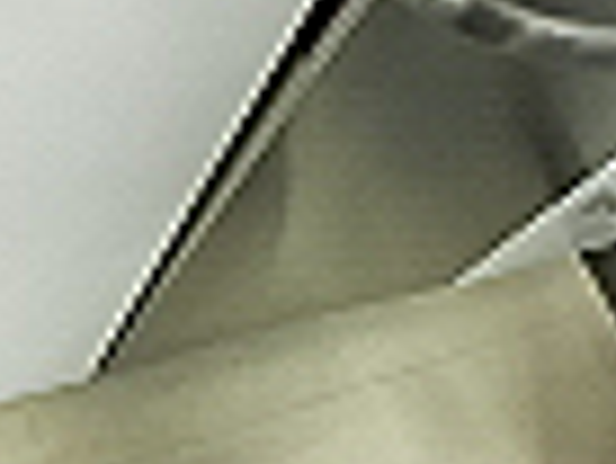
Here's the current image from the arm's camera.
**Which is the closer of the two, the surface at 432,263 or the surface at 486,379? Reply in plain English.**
Going with the surface at 432,263.

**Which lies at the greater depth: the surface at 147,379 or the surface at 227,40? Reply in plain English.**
That would be the surface at 147,379.

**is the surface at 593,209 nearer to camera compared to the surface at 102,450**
No

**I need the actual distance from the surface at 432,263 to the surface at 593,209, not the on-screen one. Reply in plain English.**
Around 30.3 cm, point to point.

